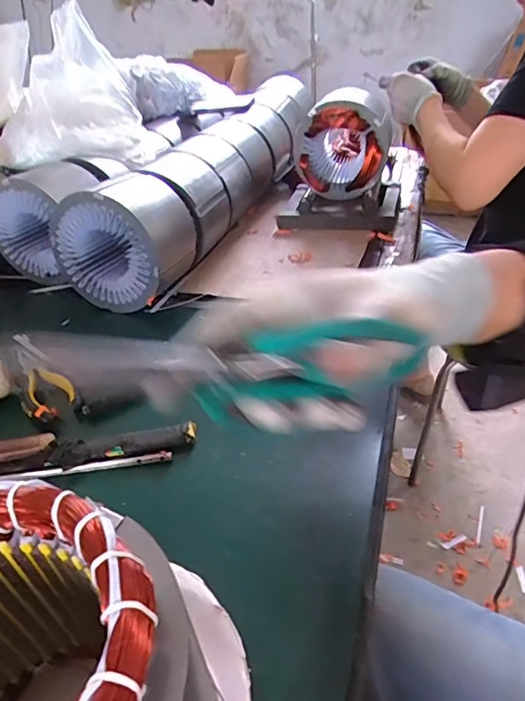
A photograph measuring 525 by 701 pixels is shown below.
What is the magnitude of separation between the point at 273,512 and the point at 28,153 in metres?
0.713

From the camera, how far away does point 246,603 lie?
1.073ft

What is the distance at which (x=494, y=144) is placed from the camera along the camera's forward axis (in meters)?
0.796

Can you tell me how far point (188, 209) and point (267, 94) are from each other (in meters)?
0.601

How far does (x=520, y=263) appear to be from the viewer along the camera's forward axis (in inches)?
10.98

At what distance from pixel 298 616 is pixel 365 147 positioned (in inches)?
28.46

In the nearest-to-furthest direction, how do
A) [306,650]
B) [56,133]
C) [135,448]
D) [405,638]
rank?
[306,650]
[135,448]
[405,638]
[56,133]

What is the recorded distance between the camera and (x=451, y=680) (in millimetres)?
476

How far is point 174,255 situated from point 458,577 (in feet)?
3.165

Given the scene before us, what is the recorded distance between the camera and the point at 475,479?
134.0 cm

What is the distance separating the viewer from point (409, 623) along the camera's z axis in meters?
0.530

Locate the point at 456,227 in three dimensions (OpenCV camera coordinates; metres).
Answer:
(0.456, -0.289, 1.127)

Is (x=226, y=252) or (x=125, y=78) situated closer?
(x=226, y=252)

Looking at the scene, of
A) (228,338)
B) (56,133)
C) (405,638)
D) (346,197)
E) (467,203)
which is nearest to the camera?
(228,338)

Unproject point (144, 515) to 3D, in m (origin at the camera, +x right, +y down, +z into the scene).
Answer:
(-0.095, 0.134, 0.388)

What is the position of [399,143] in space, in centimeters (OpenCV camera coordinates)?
(32.4, -48.9, 113.9)

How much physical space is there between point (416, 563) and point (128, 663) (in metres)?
1.128

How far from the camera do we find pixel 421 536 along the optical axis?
1179 millimetres

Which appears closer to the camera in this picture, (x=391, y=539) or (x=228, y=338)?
(x=228, y=338)

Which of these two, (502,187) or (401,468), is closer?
(502,187)

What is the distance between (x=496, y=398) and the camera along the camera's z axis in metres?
0.294

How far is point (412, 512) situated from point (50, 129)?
3.789 feet

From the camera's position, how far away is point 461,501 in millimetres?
1276
